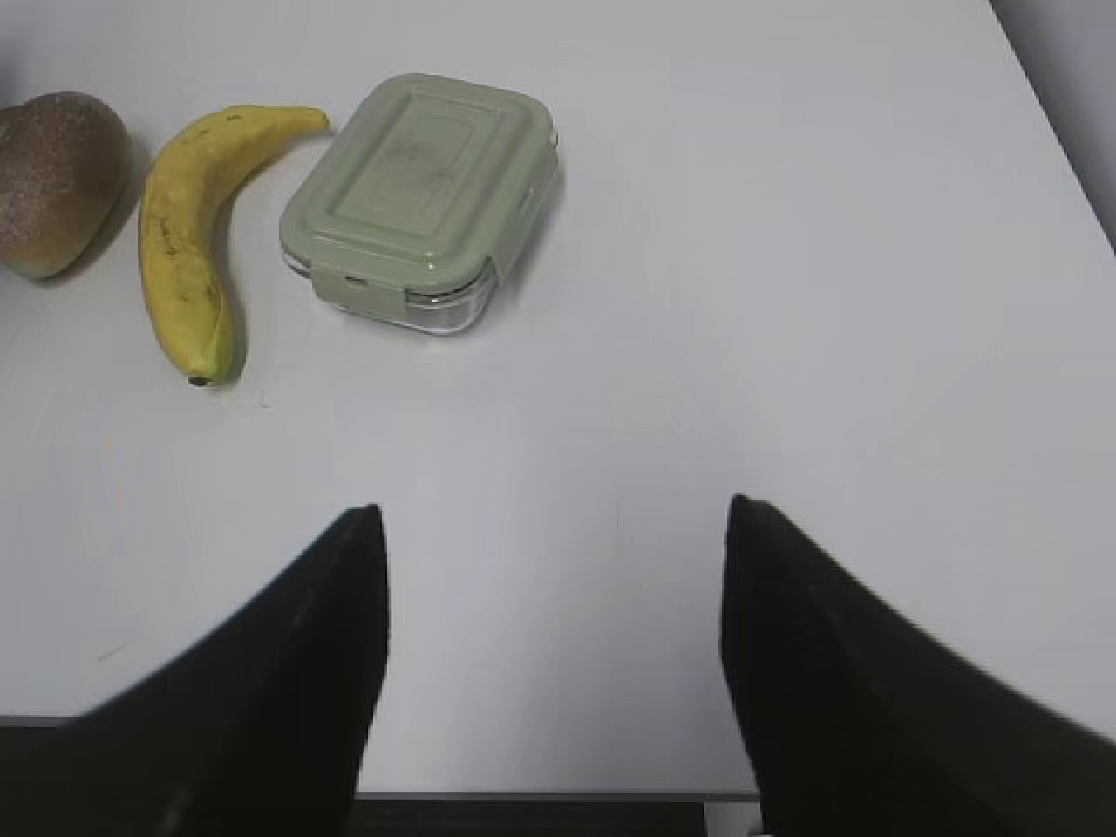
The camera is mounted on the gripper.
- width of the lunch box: 4 inches
